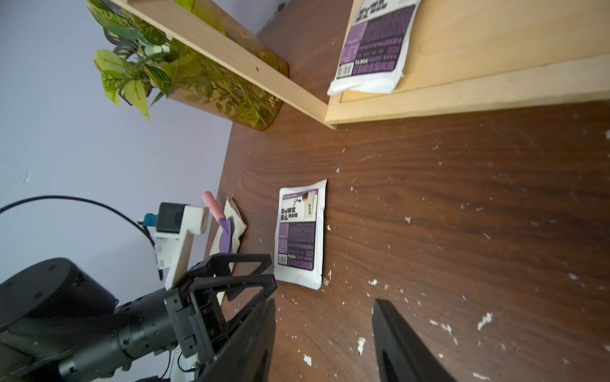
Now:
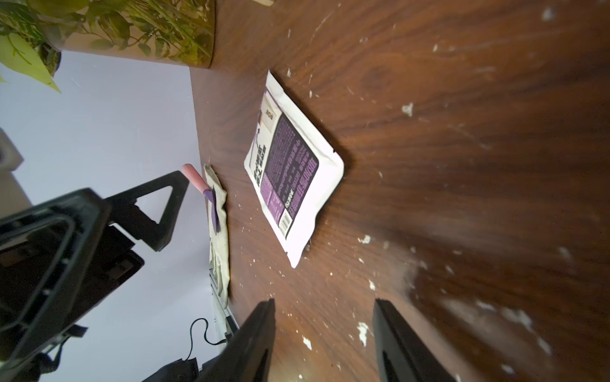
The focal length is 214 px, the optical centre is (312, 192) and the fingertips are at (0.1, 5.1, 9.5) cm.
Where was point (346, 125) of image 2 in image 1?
[372, 214]
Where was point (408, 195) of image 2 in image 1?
[402, 261]
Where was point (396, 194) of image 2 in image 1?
[395, 259]
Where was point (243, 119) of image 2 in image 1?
[285, 180]
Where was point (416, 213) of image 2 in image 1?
[405, 271]
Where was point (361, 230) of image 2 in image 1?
[371, 276]
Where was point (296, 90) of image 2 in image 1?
[340, 182]
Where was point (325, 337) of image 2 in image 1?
[327, 352]
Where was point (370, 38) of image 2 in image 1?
[393, 179]
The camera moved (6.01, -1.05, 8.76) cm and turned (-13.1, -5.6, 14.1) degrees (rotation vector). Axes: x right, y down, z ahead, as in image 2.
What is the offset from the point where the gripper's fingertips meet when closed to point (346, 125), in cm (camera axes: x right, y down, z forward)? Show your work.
Same point in image 1: (372, 214)
Lens distortion: small
Without the rotation = (372, 214) rotated by (13.1, 5.6, -14.1) degrees = (394, 147)
Parallax in x = 394 - 346 = 48 px
Pixels from centre = 394 - 312 = 82 px
Depth = (focal length * move right - pixels from centre * move ahead) / parallax = (214 * 6.01 - 82 * 8.76) / 48 = (1286.14 - 718.32) / 48 = 567.82 / 48 = 11.8 cm
Right of the camera ≈ 1.9 cm
Down from the camera ≈ -3.5 cm
From the fingertips = (right, down, depth) - fingertips = (1.9, -3.5, 11.8) - (0.1, 5.1, 9.5) = (1.8, -8.6, 2.3) cm
Between the fingers? no
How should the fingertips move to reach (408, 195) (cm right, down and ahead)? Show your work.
Same point in image 1: (402, 261)
Lens distortion: small
Without the rotation = (402, 261) rotated by (13.1, 5.6, -14.1) degrees = (433, 186)
Parallax in x = 433 - 408 = 25 px
Pixels from centre = 433 - 312 = 121 px
Depth = (focal length * move right - pixels from centre * move ahead) / parallax = (214 * 6.01 - 121 * 8.76) / 25 = (1286.14 - 1059.96) / 25 = 226.18 / 25 = 9.0 cm
Right of the camera = (x - centre x) * depth / focal length = (408 - 312) * 9.0 / 214 = 4.0 cm
Down from the camera = (y - centre y) * depth / focal length = (195 - 192) * 9.0 / 214 = 0.1 cm
From the fingertips = (right, down, depth) - fingertips = (4.0, 0.1, 9.0) - (0.1, 5.1, 9.5) = (3.9, -5.0, -0.5) cm
Between the fingers? no
